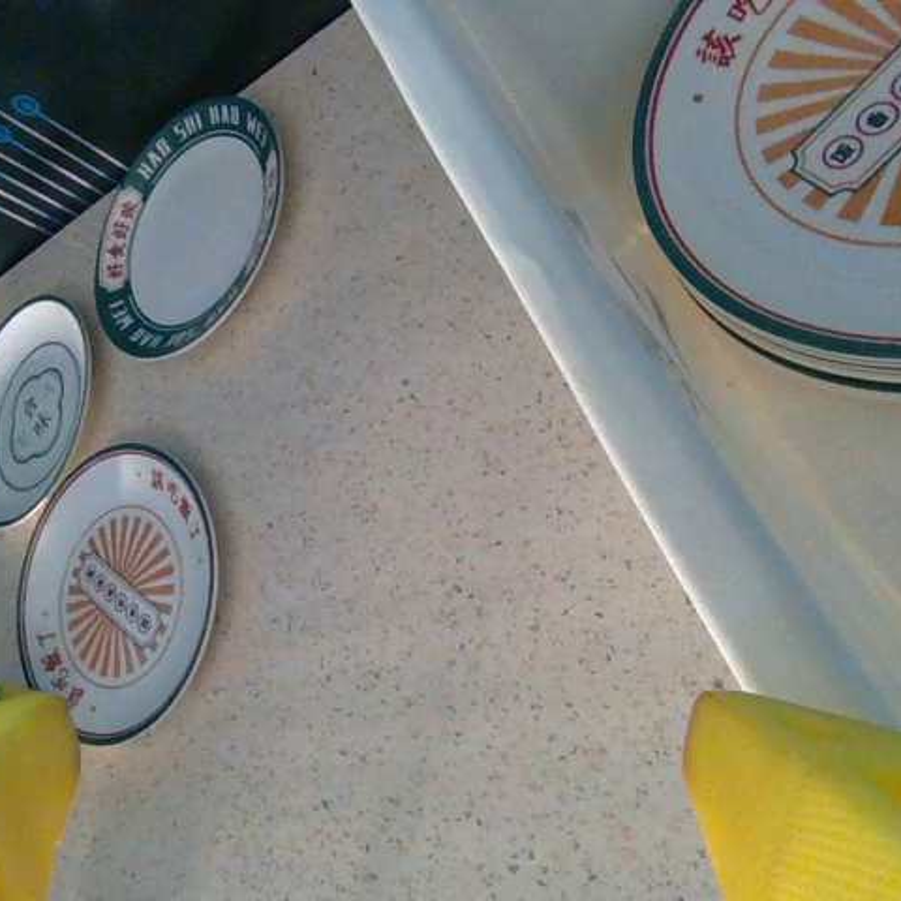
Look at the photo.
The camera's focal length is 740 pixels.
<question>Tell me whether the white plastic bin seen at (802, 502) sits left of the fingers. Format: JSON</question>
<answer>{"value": false}</answer>
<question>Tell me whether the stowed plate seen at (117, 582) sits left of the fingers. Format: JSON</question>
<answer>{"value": true}</answer>
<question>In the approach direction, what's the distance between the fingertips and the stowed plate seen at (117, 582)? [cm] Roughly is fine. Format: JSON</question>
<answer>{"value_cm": 31}</answer>
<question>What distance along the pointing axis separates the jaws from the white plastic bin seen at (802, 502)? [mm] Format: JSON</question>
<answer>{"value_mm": 154}</answer>
